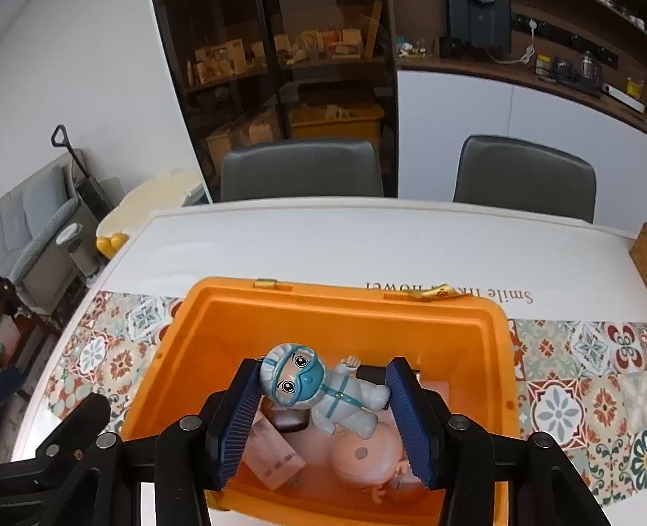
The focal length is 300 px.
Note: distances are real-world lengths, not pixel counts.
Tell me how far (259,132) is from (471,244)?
1029 millimetres

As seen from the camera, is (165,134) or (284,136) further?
(165,134)

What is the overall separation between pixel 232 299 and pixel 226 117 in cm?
125.2

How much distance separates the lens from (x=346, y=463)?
224 millimetres

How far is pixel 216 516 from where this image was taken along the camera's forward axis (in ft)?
0.742

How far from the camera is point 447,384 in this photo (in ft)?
0.999

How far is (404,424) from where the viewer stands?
0.087 m

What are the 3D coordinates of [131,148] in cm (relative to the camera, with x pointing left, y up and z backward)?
(118.5, 73.9, -149.1)

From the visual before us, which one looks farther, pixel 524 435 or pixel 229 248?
pixel 229 248

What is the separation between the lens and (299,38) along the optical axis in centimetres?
103.1

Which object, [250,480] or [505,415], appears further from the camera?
[250,480]

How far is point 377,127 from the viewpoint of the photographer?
1.083 meters

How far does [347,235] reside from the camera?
0.549 meters

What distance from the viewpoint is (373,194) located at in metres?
0.631

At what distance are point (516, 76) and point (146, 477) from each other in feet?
3.906

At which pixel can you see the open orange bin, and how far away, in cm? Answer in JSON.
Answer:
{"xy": [494, 343], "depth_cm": 20.2}

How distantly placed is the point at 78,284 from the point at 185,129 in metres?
1.481

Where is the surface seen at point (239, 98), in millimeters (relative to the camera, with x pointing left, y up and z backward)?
(380, 757, -1186)
